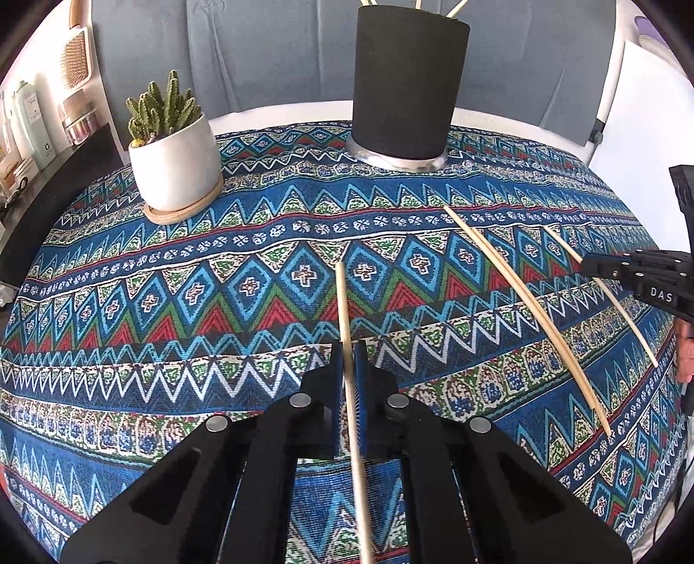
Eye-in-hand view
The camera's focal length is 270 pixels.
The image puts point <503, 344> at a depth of 13.5 cm.
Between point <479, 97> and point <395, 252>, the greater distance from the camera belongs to point <479, 97>.
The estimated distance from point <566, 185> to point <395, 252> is 34.5 cm.
